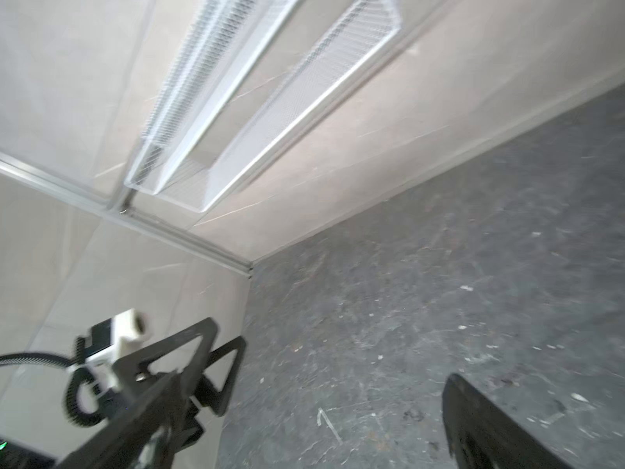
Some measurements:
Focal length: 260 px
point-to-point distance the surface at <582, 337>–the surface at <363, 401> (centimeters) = 29.5
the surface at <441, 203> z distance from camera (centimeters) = 46.3
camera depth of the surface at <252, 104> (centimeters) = 44.7
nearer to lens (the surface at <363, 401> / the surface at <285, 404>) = surface at <363, 401>
